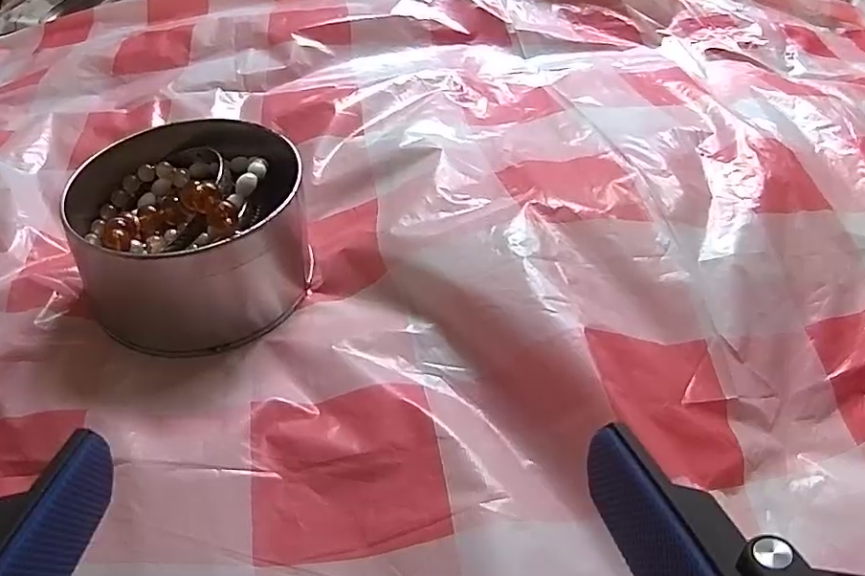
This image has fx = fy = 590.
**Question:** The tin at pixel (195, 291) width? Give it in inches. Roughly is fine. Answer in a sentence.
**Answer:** The width of the tin at pixel (195, 291) is 3in.

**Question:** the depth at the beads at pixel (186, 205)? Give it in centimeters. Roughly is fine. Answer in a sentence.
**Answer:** From the viewpoint of this photo, the beads at pixel (186, 205) is 23cm away.

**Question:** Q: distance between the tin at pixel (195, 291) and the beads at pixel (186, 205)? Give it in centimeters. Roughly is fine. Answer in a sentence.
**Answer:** From the tin at pixel (195, 291) to the beads at pixel (186, 205) it is 5cm.

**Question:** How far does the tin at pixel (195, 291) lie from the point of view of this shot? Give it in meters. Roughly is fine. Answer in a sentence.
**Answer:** The distance between the lens and the tin at pixel (195, 291) is 0.20m.

